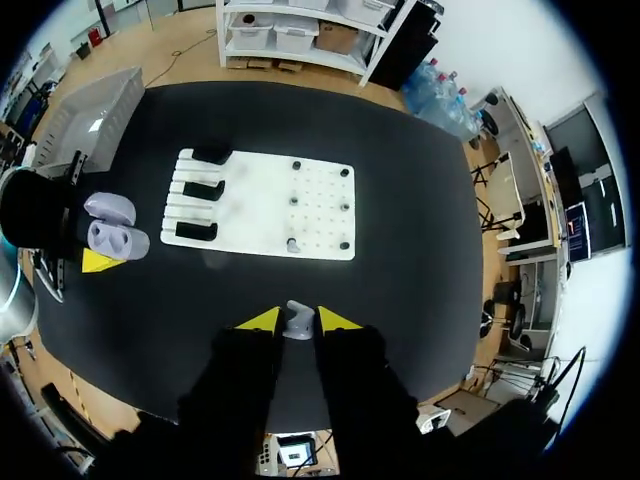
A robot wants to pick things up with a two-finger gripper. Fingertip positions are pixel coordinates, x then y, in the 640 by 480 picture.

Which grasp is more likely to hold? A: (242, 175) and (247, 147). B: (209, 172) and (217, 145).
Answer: B

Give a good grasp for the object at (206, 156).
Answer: [[211, 177], [217, 141]]

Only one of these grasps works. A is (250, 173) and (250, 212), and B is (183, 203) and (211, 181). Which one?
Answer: B

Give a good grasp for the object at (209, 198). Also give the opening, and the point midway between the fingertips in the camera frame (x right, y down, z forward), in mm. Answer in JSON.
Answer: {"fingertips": [[204, 207], [209, 181]], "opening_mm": 41, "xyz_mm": [-146, -57, 280]}

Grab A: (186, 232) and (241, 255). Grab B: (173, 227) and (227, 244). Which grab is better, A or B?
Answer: B

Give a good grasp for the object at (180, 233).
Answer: [[198, 248], [202, 218]]

